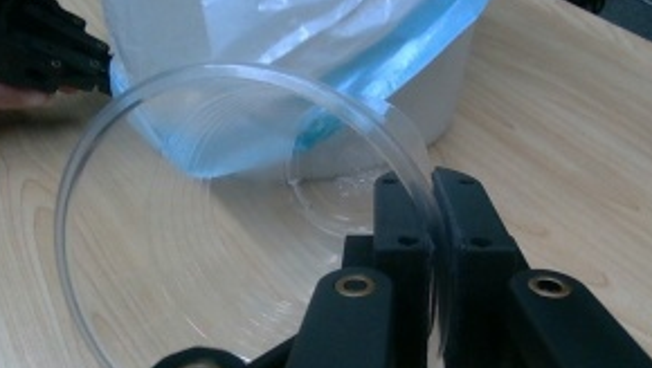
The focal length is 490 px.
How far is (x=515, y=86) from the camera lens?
1.224 ft

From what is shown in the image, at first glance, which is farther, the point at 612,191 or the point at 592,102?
the point at 592,102

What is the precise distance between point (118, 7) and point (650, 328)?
294 millimetres

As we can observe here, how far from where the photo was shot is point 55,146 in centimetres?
34.8

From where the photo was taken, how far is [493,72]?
1.266 ft

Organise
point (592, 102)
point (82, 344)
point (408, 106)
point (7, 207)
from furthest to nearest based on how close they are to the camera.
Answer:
point (592, 102) → point (7, 207) → point (408, 106) → point (82, 344)

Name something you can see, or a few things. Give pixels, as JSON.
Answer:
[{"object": "clear plastic cup", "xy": [225, 178]}]

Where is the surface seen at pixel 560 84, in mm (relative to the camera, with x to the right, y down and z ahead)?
(187, -80, 372)

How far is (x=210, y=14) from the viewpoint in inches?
7.56

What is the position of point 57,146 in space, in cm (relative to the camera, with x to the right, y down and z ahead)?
(-18.0, -2.5, 34.8)

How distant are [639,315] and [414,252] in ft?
0.750

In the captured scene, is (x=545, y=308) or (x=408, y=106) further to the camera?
(x=408, y=106)

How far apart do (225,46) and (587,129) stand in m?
0.269

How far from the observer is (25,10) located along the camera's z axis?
301 mm

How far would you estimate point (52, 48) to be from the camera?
0.304m

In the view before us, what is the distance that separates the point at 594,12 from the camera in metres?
1.580

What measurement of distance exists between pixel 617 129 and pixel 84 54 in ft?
1.190

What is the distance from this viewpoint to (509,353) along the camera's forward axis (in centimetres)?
7.4
